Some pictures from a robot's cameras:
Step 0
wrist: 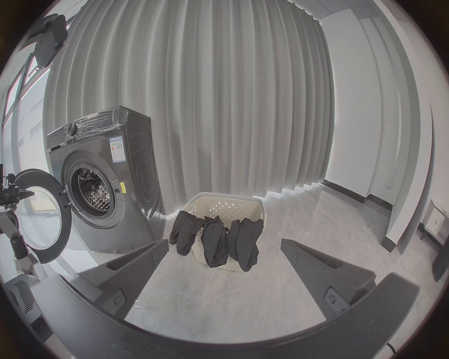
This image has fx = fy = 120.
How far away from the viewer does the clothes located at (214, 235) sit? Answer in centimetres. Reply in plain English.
The clothes located at (214, 235) sits about 45 centimetres away.
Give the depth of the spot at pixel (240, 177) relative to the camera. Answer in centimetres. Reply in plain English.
Roughly 117 centimetres from the viewpoint.
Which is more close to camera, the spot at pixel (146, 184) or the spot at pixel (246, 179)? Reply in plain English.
The spot at pixel (146, 184), it seems.
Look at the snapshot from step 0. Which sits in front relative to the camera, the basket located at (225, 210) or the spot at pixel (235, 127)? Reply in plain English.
Pretty sure it's the basket located at (225, 210).
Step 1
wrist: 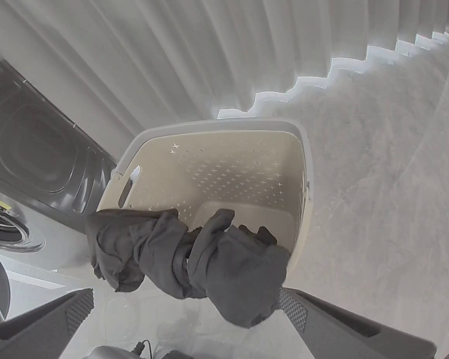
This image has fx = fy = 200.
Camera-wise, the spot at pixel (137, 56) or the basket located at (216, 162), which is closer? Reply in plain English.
The basket located at (216, 162), it seems.
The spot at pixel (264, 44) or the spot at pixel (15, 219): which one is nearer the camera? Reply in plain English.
That's the spot at pixel (15, 219).
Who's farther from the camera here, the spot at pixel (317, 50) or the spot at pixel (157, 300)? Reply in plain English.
The spot at pixel (317, 50) is the more distant one.
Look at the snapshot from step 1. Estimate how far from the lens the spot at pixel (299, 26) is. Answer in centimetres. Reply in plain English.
I'd say 67 centimetres.
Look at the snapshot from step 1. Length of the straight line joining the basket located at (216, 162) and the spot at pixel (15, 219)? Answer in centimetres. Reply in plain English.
About 62 centimetres apart.
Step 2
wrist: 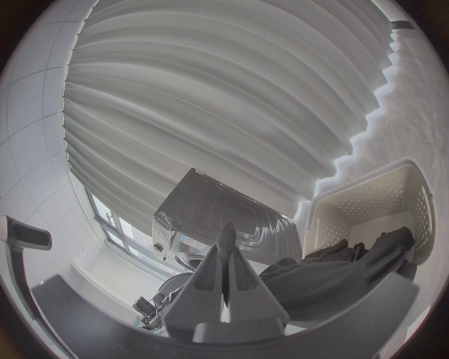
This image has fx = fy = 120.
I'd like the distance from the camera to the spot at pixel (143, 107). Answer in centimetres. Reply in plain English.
About 57 centimetres from the camera.
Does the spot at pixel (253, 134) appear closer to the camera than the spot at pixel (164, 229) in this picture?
no
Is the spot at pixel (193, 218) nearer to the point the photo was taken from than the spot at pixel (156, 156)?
yes
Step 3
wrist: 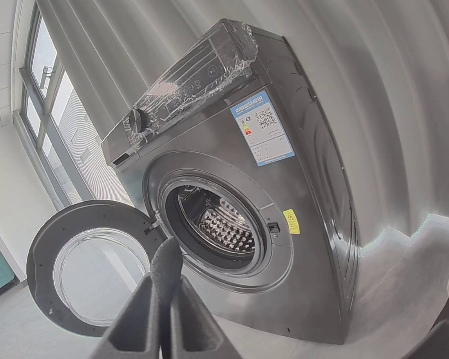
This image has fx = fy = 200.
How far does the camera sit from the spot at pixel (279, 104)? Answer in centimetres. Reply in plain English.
Looks like 31 centimetres.
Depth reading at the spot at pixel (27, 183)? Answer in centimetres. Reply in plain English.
Estimated at 252 centimetres.
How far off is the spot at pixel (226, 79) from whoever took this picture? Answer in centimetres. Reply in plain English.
Around 30 centimetres.
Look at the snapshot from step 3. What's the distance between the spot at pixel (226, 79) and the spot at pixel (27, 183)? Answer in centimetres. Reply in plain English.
About 413 centimetres, straight-line.
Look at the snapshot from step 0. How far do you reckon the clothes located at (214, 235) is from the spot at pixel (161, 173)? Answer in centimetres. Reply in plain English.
Approximately 69 centimetres.
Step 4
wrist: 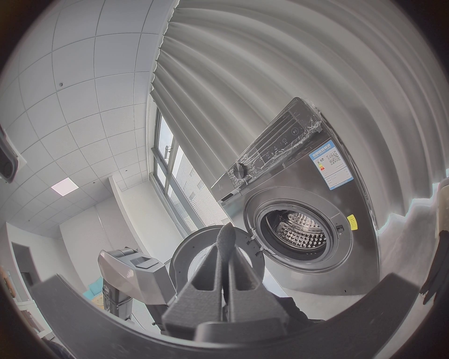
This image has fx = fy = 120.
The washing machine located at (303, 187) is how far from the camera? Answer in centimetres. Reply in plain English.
Depth: 31 centimetres.
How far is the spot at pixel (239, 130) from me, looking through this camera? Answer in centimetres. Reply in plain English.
It's 91 centimetres away.
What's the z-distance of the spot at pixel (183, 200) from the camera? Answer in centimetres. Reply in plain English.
Maybe 277 centimetres.
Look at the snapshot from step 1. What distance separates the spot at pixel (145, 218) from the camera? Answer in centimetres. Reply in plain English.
It's about 36 centimetres away.
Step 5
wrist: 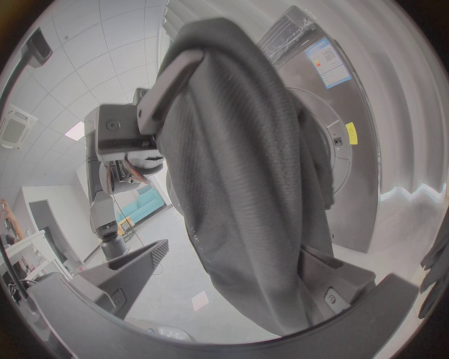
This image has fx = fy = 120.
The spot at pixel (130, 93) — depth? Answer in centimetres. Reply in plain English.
Somewhere near 194 centimetres.
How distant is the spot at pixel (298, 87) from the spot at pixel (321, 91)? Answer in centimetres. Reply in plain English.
About 6 centimetres.
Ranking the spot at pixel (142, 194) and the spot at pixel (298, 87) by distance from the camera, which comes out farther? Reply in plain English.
The spot at pixel (142, 194) is more distant.
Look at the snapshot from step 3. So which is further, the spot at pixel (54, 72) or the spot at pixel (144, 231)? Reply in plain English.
I think the spot at pixel (54, 72).
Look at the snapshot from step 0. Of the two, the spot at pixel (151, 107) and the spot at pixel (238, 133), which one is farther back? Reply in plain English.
My answer is the spot at pixel (238, 133).
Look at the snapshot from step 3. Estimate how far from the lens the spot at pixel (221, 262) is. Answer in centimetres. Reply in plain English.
62 centimetres.
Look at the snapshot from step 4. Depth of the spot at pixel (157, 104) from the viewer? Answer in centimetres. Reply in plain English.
It's 152 centimetres away.
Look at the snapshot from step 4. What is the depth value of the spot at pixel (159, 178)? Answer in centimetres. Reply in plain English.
The spot at pixel (159, 178) sits about 364 centimetres away.
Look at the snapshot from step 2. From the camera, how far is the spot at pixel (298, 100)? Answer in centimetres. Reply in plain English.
Close to 47 centimetres.
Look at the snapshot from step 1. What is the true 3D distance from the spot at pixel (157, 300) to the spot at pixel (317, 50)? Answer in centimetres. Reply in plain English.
My estimate is 112 centimetres.
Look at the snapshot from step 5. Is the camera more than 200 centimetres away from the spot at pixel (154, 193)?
yes
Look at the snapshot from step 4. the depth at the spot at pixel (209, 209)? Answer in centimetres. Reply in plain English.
The spot at pixel (209, 209) sits about 228 centimetres away.
